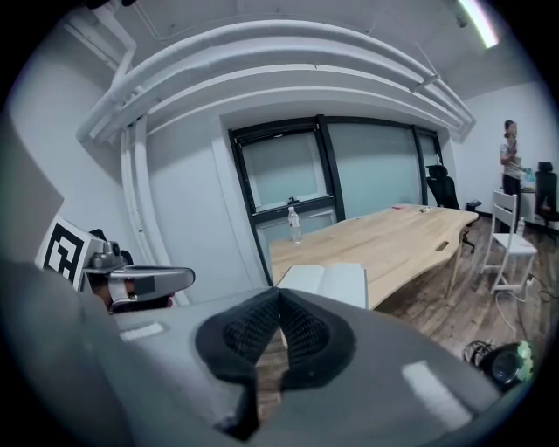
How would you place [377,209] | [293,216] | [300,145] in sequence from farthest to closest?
[377,209] → [300,145] → [293,216]

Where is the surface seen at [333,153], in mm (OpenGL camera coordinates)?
(528, 711, -1188)

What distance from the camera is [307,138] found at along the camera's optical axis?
4.031ft

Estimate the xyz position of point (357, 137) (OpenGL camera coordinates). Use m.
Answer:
(0.909, 1.021, -1.268)

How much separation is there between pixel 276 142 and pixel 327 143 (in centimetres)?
51.8

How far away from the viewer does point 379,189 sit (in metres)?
1.40

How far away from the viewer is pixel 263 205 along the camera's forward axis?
1.32 meters

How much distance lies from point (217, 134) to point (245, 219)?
28.32 inches

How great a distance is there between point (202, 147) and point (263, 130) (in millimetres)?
599

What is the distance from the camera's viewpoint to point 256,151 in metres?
1.21

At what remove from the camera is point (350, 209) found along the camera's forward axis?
1.41m

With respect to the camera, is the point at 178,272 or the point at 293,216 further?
the point at 293,216

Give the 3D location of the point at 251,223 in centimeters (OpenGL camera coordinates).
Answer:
(-28.6, 0.6, -125.6)

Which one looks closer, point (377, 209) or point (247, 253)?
point (247, 253)

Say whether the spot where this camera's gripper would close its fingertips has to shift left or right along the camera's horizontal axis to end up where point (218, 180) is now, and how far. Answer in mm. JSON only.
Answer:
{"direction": "left", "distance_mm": 454}

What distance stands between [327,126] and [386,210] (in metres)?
1.01

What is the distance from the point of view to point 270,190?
1306 mm

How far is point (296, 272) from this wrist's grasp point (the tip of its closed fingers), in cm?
43.9

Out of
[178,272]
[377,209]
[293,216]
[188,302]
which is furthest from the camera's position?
[377,209]

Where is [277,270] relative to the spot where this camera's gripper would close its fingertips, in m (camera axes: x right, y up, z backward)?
(-0.008, -0.156, -0.467)

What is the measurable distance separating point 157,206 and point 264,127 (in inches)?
47.62

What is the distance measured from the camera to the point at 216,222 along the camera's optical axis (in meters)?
0.96

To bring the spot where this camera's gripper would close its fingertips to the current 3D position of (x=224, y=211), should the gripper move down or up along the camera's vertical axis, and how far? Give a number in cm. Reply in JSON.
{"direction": "up", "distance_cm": 14.4}

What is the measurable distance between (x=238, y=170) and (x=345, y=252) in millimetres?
1109

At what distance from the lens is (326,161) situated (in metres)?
1.24

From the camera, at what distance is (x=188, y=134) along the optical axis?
80.7 centimetres

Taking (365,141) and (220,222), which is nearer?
(220,222)
